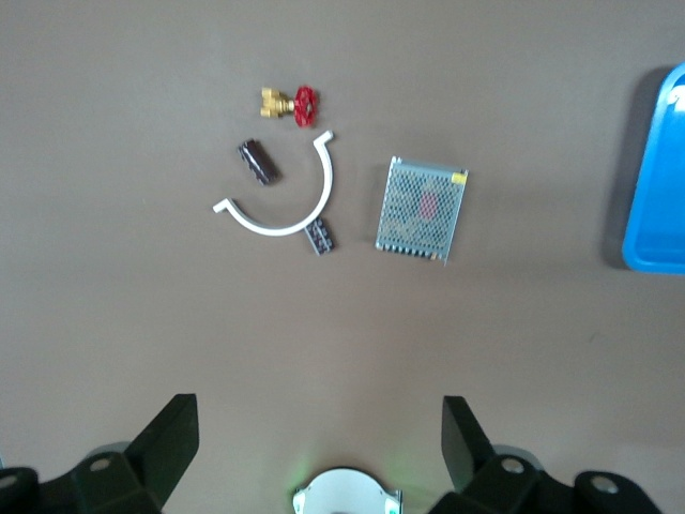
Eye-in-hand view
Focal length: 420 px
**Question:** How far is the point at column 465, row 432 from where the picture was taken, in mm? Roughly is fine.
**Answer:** 123

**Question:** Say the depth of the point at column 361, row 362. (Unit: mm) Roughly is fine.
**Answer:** 663

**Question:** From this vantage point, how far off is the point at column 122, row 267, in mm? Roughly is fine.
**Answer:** 651

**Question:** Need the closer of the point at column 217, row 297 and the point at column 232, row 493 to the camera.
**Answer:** point at column 217, row 297

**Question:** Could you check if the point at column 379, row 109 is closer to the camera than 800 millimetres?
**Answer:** Yes.

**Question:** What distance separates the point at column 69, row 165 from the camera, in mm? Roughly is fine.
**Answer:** 612

